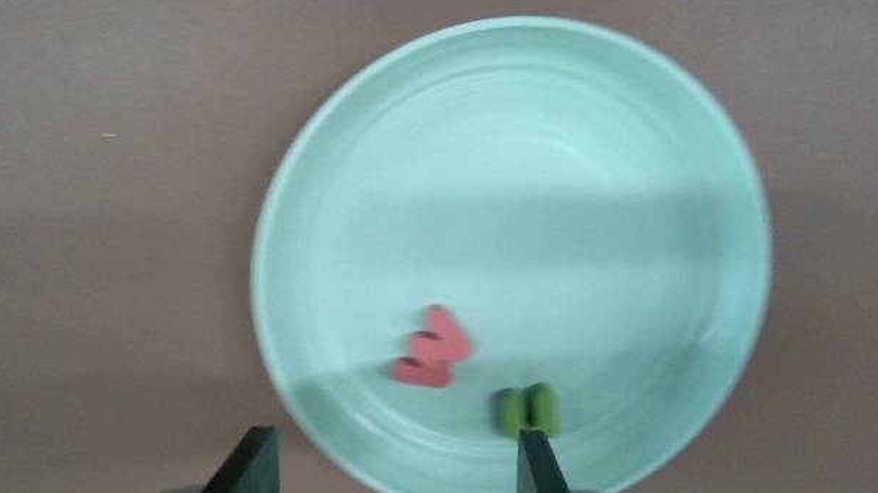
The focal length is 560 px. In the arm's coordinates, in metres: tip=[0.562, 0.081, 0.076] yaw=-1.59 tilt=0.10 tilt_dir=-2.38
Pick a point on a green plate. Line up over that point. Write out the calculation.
Green plate: pixel (528, 175)
Going straight down, the gripper lands at: (398, 363)
Gap right in the image ~ 0.054 m
Gap up in the image ~ 0.076 m
Image right, in the arm's axes = (cos(yaw), sin(yaw)) = (cos(-1.59), sin(-1.59)) = (-0.019, -1.000)
Image up, in the arm's axes = (-sin(yaw), cos(yaw)) = (1.000, -0.019)
Move = gap right * image right + gap up * image up = 0.054 * (-0.019, -1.000) + 0.076 * (1.000, -0.019) = (0.075, -0.055) m
Target = tip + move = (0.562, 0.081) + (0.075, -0.055) = (0.637, 0.026) m
Distance to move = sqrt(0.075**2 + (-0.055)**2) = 0.093 m
Lined up before the move (within 0.02 m)? 0.093 >= 0.02, so no
